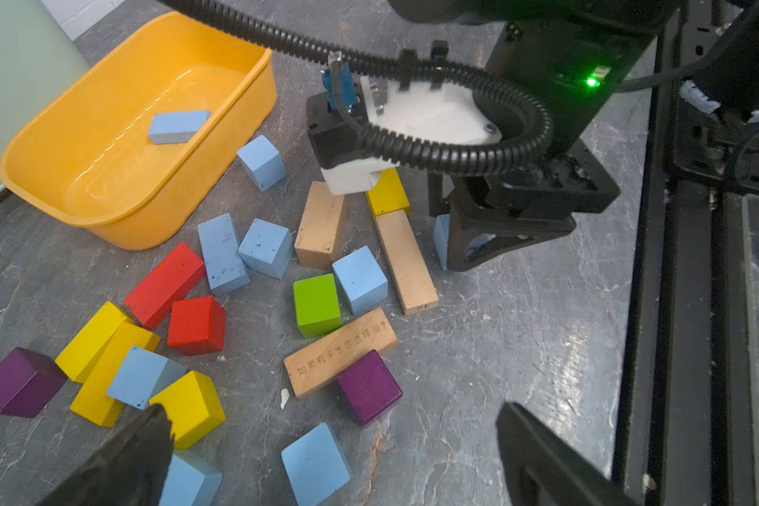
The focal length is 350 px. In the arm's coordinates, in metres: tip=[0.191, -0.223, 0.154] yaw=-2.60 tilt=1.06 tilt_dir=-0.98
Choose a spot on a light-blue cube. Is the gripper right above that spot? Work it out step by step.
Light-blue cube: at (313, 456)
Spot straight below the gripper: (356, 439)
Gap right in the picture ~ -0.024 m
Gap up in the picture ~ -0.008 m
Picture right, in the arm's axes = (cos(yaw), sin(yaw)) = (cos(-2.60), sin(-2.60)) = (-0.857, -0.516)
Picture up, in the arm's axes = (-sin(yaw), cos(yaw)) = (0.516, -0.857)
Move = gap right * picture right + gap up * picture up = -0.024 * (-0.857, -0.516) + (-0.008) * (0.516, -0.857) = (0.016, 0.019) m
Target = tip + move = (0.191, -0.223) + (0.016, 0.019) = (0.207, -0.204) m
Length of the move = sqrt(0.016**2 + 0.019**2) = 0.025 m
Lined up (within 0.02 m)? 0.025 >= 0.02, so no
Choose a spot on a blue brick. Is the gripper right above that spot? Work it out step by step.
Blue brick: at (260, 160)
Spot straight below the gripper: (356, 439)
Gap right in the picture ~ -0.075 m
Gap up in the picture ~ 0.197 m
Picture right, in the arm's axes = (cos(yaw), sin(yaw)) = (cos(-2.60), sin(-2.60)) = (-0.857, -0.516)
Picture up, in the arm's axes = (-sin(yaw), cos(yaw)) = (0.516, -0.857)
Move = gap right * picture right + gap up * picture up = -0.075 * (-0.857, -0.516) + 0.197 * (0.516, -0.857) = (0.166, -0.130) m
Target = tip + move = (0.191, -0.223) + (0.166, -0.130) = (0.357, -0.353) m
Length of the move = sqrt(0.166**2 + (-0.130)**2) = 0.211 m
Lined up (within 0.02 m)? 0.211 >= 0.02, so no
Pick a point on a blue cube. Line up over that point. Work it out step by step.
Blue cube: at (268, 245)
Spot straight below the gripper: (356, 439)
Gap right in the picture ~ -0.060 m
Gap up in the picture ~ 0.117 m
Picture right, in the arm's axes = (cos(yaw), sin(yaw)) = (cos(-2.60), sin(-2.60)) = (-0.857, -0.516)
Picture up, in the arm's axes = (-sin(yaw), cos(yaw)) = (0.516, -0.857)
Move = gap right * picture right + gap up * picture up = -0.060 * (-0.857, -0.516) + 0.117 * (0.516, -0.857) = (0.112, -0.069) m
Target = tip + move = (0.191, -0.223) + (0.112, -0.069) = (0.303, -0.292) m
Length of the move = sqrt(0.112**2 + (-0.069)**2) = 0.132 m
Lined up before moving (within 0.02 m)? 0.132 >= 0.02, so no
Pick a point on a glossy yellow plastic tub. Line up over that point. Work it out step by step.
Glossy yellow plastic tub: at (82, 164)
Spot straight below the gripper: (356, 439)
Gap right in the picture ~ -0.266 m
Gap up in the picture ~ 0.224 m
Picture right, in the arm's axes = (cos(yaw), sin(yaw)) = (cos(-2.60), sin(-2.60)) = (-0.857, -0.516)
Picture up, in the arm's axes = (-sin(yaw), cos(yaw)) = (0.516, -0.857)
Move = gap right * picture right + gap up * picture up = -0.266 * (-0.857, -0.516) + 0.224 * (0.516, -0.857) = (0.344, -0.055) m
Target = tip + move = (0.191, -0.223) + (0.344, -0.055) = (0.535, -0.278) m
Length of the move = sqrt(0.344**2 + (-0.055)**2) = 0.348 m
Lined up before moving (within 0.02 m)? 0.348 >= 0.02, so no
